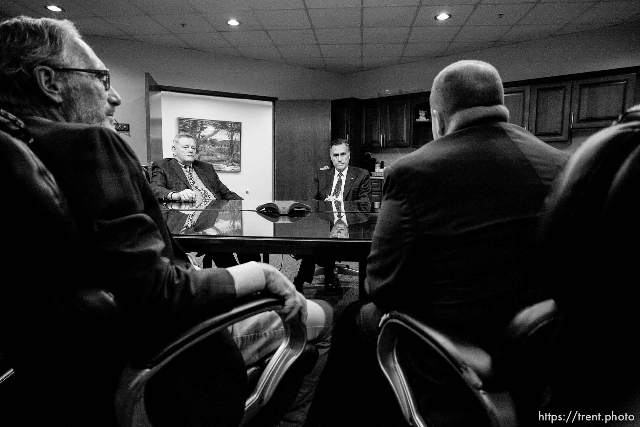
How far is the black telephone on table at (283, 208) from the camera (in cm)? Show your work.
Edge pixels: (257, 207), (310, 210)
Real size: about 29.3 cm
Size in the image = sqrt((310 - 257)^2 + (210 - 207)^2) = 53 px
Focal length: about 360 px
Depth = focal length * real size / size in the image = 360 * 29.3 / 53 = 199.0 cm
